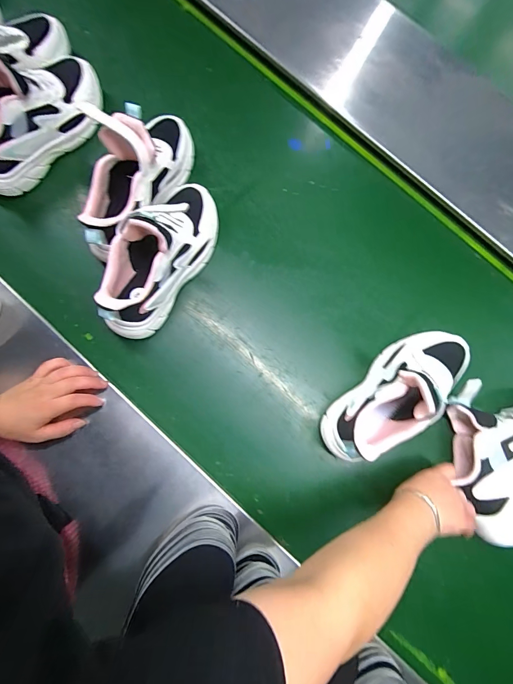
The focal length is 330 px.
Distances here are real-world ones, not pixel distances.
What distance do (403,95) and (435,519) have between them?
664mm

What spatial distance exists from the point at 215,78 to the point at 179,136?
0.174 meters

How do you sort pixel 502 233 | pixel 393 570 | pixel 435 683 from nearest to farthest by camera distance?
pixel 393 570 → pixel 435 683 → pixel 502 233

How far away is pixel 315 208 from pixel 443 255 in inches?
8.71

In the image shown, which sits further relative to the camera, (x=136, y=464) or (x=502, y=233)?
(x=502, y=233)

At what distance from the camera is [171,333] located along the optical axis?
0.508 metres

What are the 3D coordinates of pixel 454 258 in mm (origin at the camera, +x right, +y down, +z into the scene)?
(319, -136, 539)

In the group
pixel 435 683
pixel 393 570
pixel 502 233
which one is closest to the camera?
pixel 393 570

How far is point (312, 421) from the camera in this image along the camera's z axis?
0.495 metres

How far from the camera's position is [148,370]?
497mm

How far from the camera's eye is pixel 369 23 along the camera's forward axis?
0.560 m

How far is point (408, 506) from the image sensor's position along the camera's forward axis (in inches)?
14.71

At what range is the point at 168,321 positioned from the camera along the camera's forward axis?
508 mm

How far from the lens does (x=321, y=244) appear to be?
0.544m

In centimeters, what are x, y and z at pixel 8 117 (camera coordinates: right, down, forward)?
(-33.2, -30.1, 44.7)

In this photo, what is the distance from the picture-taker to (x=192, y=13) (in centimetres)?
58.4

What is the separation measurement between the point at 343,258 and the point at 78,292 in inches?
16.48

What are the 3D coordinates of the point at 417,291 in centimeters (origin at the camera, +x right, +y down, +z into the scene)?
(25.9, -8.1, 53.6)

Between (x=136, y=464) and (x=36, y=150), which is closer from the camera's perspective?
(x=136, y=464)

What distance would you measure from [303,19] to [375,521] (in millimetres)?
787

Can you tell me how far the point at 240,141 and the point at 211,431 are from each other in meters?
0.477

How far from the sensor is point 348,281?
1.745ft

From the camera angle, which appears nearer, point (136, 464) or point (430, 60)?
point (136, 464)
